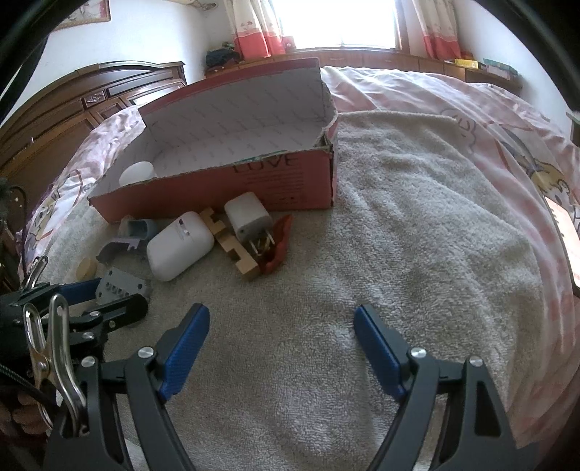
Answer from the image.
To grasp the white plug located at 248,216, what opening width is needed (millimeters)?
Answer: My estimate is 24 mm.
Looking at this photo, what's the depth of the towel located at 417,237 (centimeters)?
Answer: Approximately 12.7 cm.
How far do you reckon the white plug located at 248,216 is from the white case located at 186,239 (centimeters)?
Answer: That's roughly 4.9 cm.
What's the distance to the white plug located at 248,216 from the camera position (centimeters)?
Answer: Depth: 14.0 cm.
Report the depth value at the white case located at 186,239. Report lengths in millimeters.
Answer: Around 147 mm.
